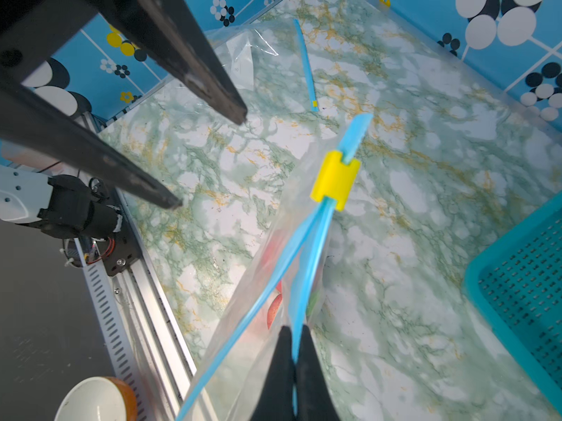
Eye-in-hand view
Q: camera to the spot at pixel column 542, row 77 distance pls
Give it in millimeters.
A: About 381 millimeters
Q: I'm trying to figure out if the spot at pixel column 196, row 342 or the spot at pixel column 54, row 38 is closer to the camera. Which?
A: The spot at pixel column 54, row 38
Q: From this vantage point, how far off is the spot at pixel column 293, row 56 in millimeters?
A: About 544 millimeters
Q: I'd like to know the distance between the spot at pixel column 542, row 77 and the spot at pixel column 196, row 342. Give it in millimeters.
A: About 713 millimeters
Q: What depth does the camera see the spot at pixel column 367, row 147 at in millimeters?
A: About 452 millimeters
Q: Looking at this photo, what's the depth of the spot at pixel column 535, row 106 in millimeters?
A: About 408 millimeters
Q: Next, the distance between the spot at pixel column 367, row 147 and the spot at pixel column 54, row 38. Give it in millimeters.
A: About 445 millimeters
